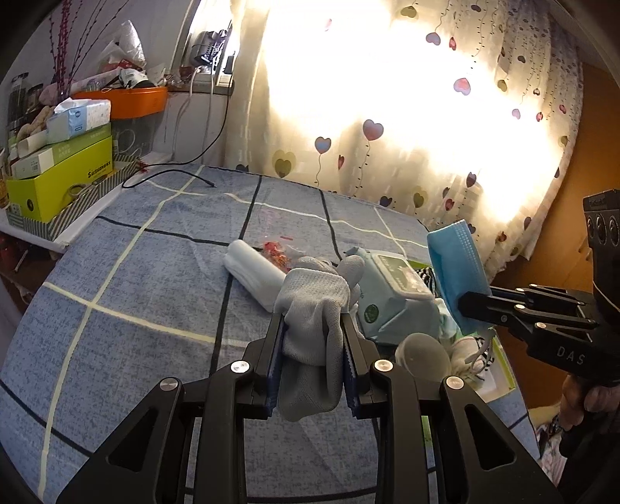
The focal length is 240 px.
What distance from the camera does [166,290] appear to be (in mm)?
247

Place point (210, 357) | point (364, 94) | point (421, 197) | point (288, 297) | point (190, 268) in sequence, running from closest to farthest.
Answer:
1. point (288, 297)
2. point (210, 357)
3. point (190, 268)
4. point (364, 94)
5. point (421, 197)

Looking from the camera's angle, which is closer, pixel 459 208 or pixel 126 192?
pixel 126 192

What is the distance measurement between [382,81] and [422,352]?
2.259ft

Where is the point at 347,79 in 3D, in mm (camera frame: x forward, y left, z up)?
(512, -109, 497)

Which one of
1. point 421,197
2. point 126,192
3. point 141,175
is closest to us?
point 126,192

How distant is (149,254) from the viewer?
27.4 centimetres

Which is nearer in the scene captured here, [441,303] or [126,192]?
[441,303]

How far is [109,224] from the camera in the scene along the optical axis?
283mm

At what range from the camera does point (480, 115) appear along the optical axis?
1.807 feet

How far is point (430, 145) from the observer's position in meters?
0.632

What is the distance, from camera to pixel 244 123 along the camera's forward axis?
0.493 m

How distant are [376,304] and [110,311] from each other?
316 millimetres

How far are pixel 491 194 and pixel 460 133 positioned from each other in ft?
1.010

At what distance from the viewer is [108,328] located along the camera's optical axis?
0.584 ft

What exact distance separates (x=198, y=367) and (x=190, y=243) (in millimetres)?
190

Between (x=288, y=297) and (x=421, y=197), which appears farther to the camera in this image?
(x=421, y=197)

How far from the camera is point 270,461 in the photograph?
0.477 feet

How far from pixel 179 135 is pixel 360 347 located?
768 millimetres

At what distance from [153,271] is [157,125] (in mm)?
574

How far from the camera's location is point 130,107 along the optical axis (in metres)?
0.354

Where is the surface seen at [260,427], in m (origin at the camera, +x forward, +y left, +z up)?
(0.169, 0.042, -0.146)

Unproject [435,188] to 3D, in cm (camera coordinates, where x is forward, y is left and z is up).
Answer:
(69.3, -42.6, 24.1)
